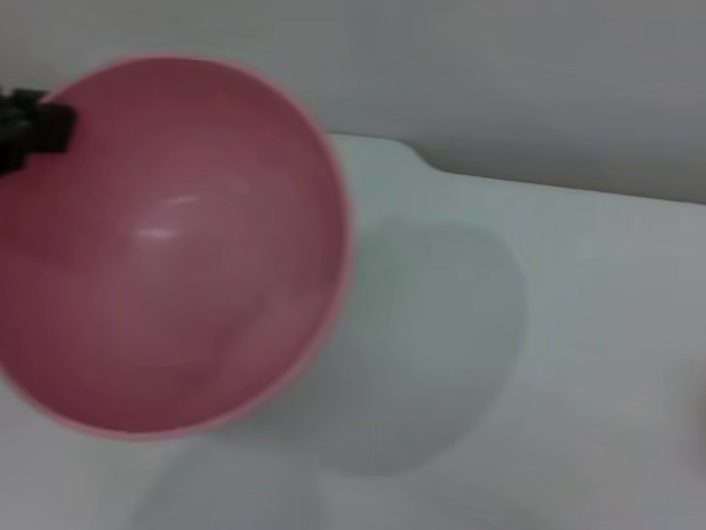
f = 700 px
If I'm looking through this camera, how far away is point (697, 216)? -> 368 millimetres, roughly.
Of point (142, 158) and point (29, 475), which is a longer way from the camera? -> I think point (29, 475).
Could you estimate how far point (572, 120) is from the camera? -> Roughly 401 millimetres.
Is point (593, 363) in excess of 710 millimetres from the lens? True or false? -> false
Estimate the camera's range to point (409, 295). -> It's roughly 405 millimetres from the lens.
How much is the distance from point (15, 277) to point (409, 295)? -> My estimate is 206 millimetres.
